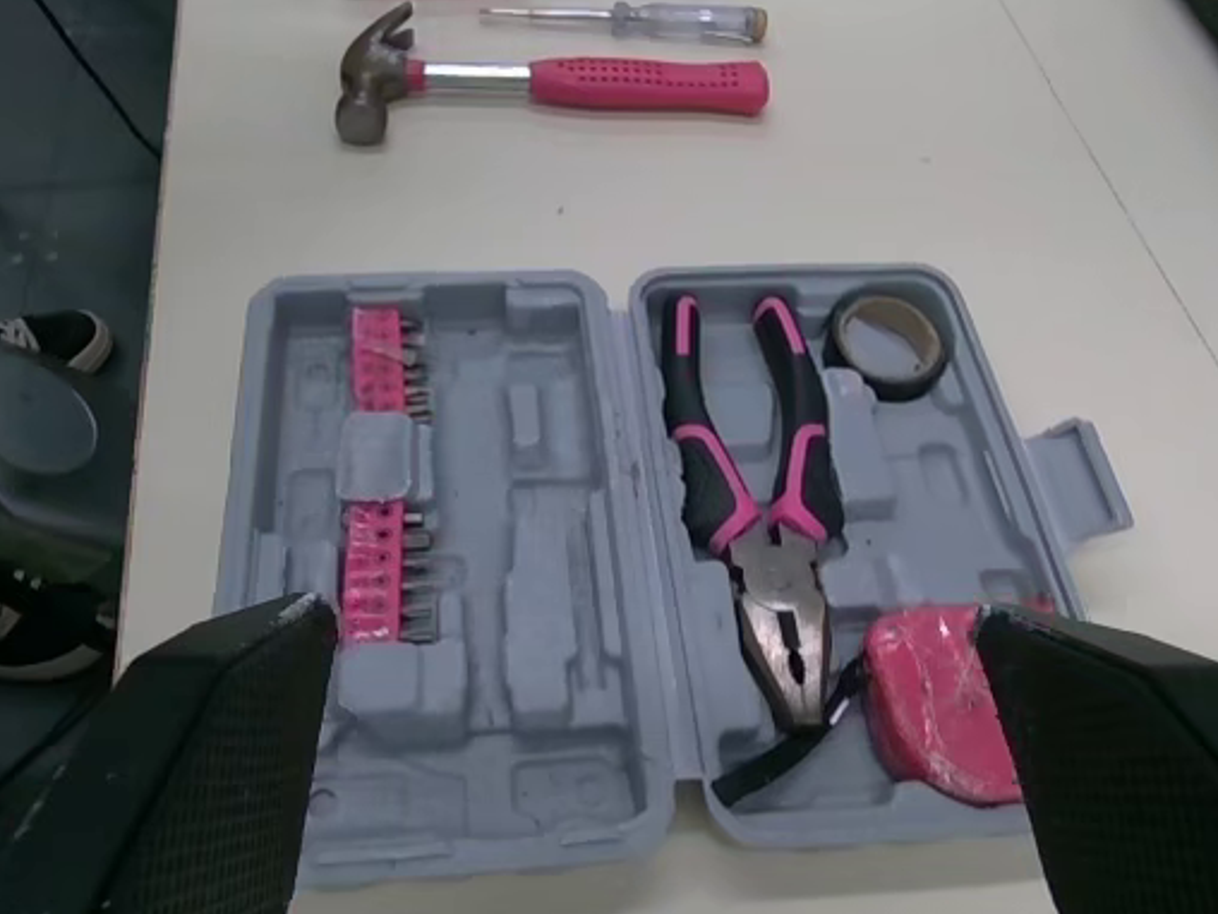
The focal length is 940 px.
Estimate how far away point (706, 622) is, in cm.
26.5
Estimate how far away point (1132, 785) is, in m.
0.073
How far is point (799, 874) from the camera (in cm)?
24.9
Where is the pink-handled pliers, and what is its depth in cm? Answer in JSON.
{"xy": [768, 548], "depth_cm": 28.0}
